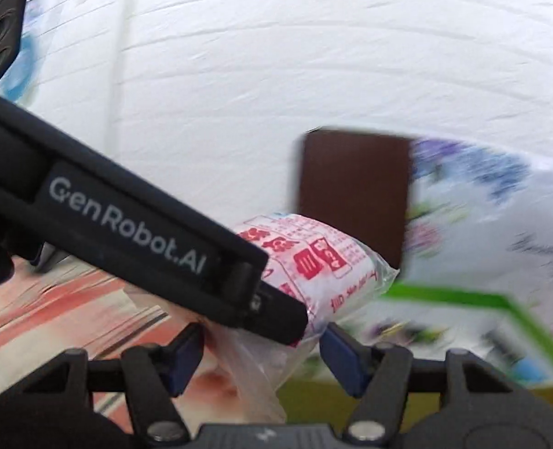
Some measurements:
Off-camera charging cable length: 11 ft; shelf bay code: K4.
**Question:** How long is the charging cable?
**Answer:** 11 ft

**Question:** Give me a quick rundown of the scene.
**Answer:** A black gripper is at a plastic package in the middle of the view, with a striped cloth surface below and to the left. Behind it are a dark brown squarish object, a floral-patterned item and a green-edged container with blurry contents. A pale brick-like wall fills the background.

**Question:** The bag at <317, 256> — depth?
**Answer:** 14.4 centimeters

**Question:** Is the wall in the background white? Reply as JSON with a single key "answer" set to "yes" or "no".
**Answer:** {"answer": "yes"}

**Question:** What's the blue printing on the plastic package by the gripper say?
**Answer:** The printing on the package is mostly red or pink, not blue, and it's too unclear to read reliably.

